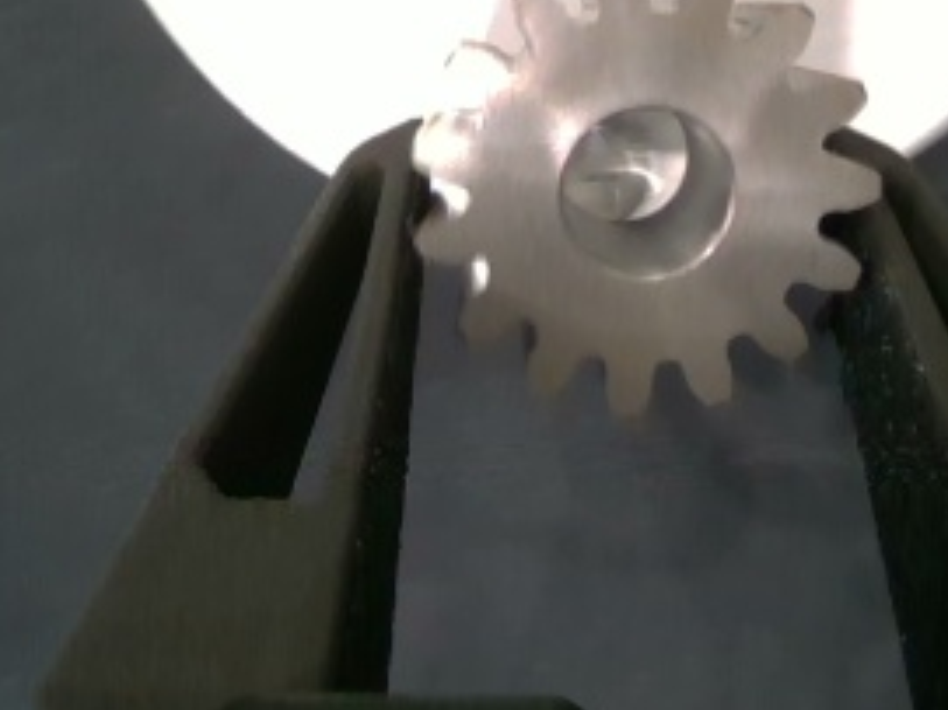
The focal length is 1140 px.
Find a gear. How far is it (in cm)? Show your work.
Location: (638, 176)
Opposite edges: (532, 343), (769, 5)
Size in pixels = √((769 - 532)² + (343 - 5)²) = 413 px
True size ≈ 3.7 cm
Depth = focal length × true size / size in pixels = 1140 × 3.7 / 413 = 10.2 cm
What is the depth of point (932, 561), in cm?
8.7
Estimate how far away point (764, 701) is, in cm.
17.9
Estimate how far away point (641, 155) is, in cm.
11.0
